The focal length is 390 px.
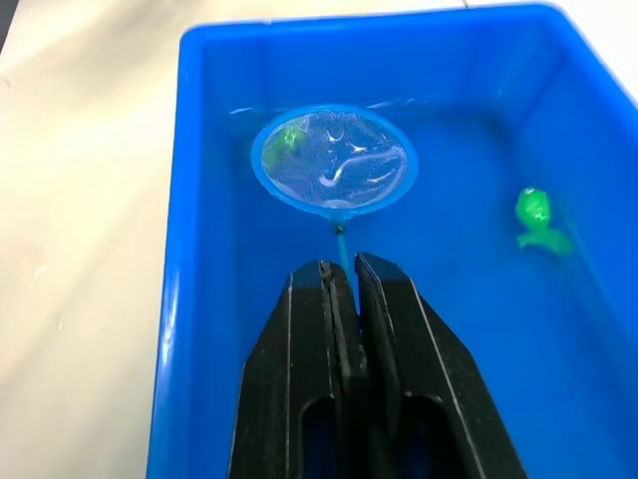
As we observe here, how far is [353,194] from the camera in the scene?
16.6 centimetres

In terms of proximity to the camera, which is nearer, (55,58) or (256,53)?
(256,53)

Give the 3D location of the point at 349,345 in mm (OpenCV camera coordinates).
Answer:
(5, 18, 64)

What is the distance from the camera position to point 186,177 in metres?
0.151

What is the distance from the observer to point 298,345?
61mm

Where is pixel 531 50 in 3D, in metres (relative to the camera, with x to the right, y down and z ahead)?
(0.110, -0.096, 0.199)

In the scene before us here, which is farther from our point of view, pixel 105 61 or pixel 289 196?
pixel 105 61

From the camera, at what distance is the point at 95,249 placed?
0.653 ft

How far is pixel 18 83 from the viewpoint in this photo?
270 millimetres

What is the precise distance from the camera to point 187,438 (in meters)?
0.102

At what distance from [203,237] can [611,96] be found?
18.0 cm

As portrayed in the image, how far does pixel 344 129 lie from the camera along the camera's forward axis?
0.179 m

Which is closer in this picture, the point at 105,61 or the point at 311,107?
the point at 311,107

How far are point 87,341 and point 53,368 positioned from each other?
0.65 inches

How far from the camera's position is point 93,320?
178 millimetres

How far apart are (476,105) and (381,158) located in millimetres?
92

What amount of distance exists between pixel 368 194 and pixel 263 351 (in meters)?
0.115
